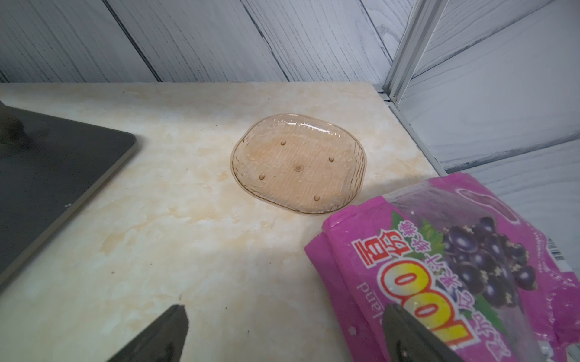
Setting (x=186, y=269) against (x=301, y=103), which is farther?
(x=301, y=103)

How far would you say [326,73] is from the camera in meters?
0.373

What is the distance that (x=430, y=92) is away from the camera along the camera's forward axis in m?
0.335

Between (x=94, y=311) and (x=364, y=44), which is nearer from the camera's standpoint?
(x=94, y=311)

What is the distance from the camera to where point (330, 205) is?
0.655ft

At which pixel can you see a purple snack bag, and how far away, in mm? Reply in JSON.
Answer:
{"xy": [439, 267], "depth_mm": 117}

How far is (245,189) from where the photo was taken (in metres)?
0.203

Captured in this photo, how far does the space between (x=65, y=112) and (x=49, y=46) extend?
11.6cm

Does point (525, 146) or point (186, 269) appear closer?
point (186, 269)

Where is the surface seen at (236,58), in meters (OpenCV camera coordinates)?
(-0.083, -0.203, 0.336)

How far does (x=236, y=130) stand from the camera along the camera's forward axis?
261mm

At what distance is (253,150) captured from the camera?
239mm

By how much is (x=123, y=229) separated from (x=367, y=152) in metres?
0.265

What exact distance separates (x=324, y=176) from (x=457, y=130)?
0.233 meters

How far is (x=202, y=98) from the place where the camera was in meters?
0.301

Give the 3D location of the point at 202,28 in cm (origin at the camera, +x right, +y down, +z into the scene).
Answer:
(-12.6, -22.5, 30.4)

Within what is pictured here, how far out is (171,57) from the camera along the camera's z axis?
0.323 meters

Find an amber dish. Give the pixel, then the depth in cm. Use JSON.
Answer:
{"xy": [298, 163], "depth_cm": 23.2}

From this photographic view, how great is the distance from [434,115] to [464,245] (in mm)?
282
